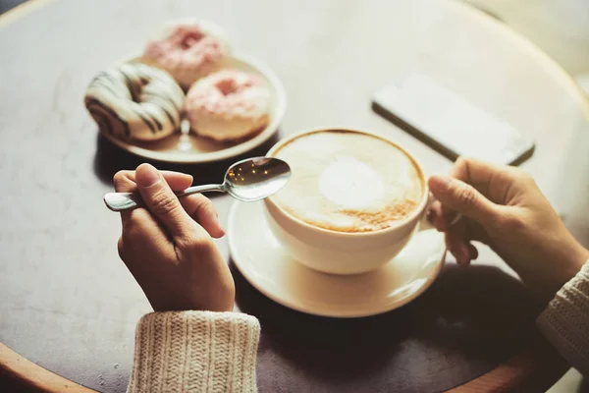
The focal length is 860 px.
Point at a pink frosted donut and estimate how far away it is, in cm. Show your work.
Location: (188, 49)
Edges: (143, 53), (229, 46)
Size in the image = sqrt((229 - 143)^2 + (53 - 46)^2) = 86 px
Physical size ≈ 7.6 cm
Depth = focal length * physical size / size in the image = 860 * 7.6 / 86 = 76.0 cm
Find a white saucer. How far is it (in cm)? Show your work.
Location: (329, 286)
Edges: (231, 254), (427, 286)
Size in the image = sqrt((427 - 231)^2 + (286 - 254)^2) = 199 px
Physical size ≈ 13.8 cm
Depth = focal length * physical size / size in the image = 860 * 13.8 / 199 = 59.6 cm
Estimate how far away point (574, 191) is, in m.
0.677
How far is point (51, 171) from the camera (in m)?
0.662
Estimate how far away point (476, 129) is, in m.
0.720
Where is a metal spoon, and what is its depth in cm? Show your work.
Location: (234, 183)
Edges: (104, 202), (289, 173)
Size in the image = sqrt((289 - 104)^2 + (202 - 173)^2) = 187 px
Physical size ≈ 13.1 cm
Depth = focal length * physical size / size in the image = 860 * 13.1 / 187 = 60.2 cm
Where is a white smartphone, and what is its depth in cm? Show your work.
Location: (451, 122)
Edges: (378, 90), (529, 155)
Size in the image = sqrt((529 - 378)^2 + (155 - 90)^2) = 164 px
Physical size ≈ 13.9 cm
Depth = focal length * physical size / size in the image = 860 * 13.9 / 164 = 72.9 cm
